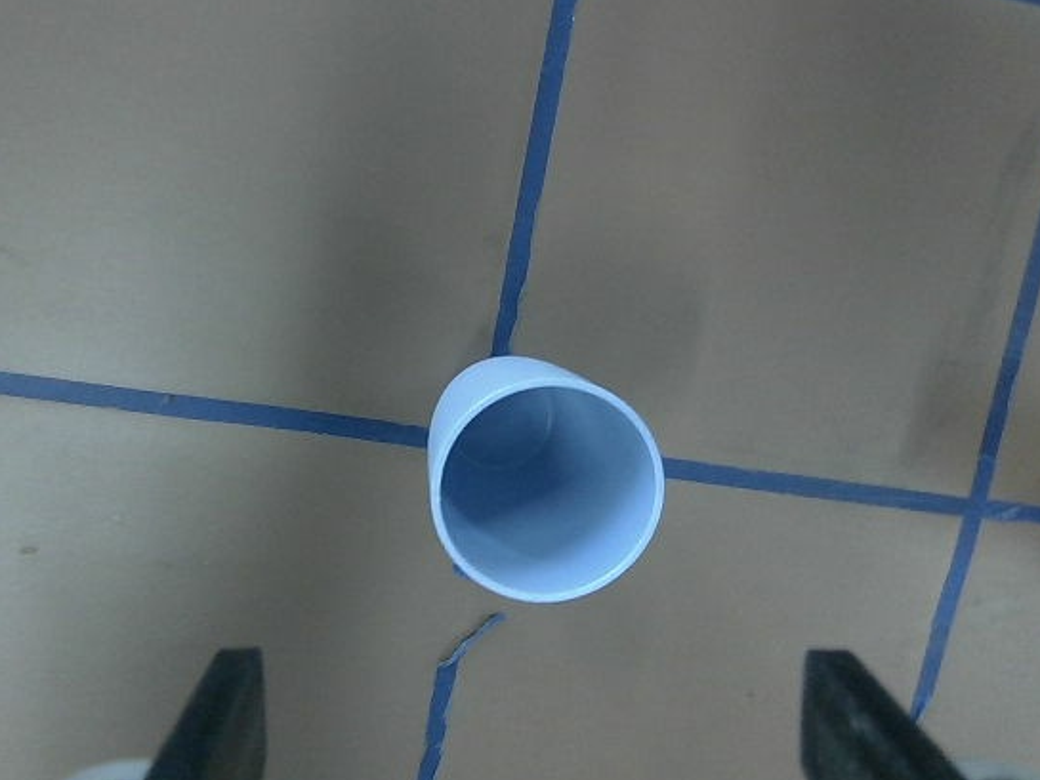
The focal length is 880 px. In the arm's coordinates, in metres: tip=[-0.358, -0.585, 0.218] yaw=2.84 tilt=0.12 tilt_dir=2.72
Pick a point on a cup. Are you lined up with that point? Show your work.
Cup: at (542, 464)
Where the gripper would land: (425, 417)
Offset right in the image ~ 0.051 m
Offset up in the image ~ -0.022 m
Image right, in the arm's axes = (cos(yaw), sin(yaw)) = (cos(2.84), sin(2.84)) = (-0.955, 0.297)
Image up, in the arm's axes = (-sin(yaw), cos(yaw)) = (-0.297, -0.955)
Move = offset right * image right + offset up * image up = 0.051 * (-0.955, 0.297) + (-0.022) * (-0.297, -0.955) = (-0.042, 0.036) m
Goal = tip + move = (-0.358, -0.585) + (-0.042, 0.036) = (-0.400, -0.549) m
Distance to move = sqrt((-0.042)**2 + 0.036**2) = 0.055 m
Lined up (within 0.02 m)? 0.055 >= 0.02, so no
